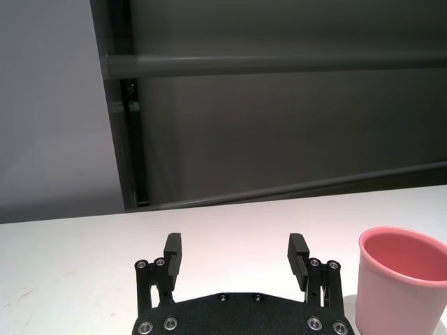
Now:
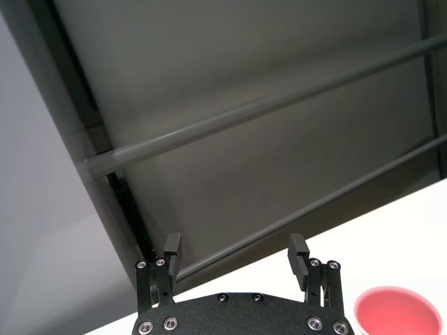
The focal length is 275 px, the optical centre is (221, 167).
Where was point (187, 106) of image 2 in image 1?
[222, 45]
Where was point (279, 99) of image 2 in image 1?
[320, 59]
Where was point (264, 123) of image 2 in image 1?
[293, 88]
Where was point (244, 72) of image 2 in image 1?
[289, 28]
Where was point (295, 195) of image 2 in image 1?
[300, 172]
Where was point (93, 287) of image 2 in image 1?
[84, 179]
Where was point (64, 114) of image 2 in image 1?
[98, 0]
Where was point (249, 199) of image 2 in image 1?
[254, 161]
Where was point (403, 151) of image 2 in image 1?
[418, 163]
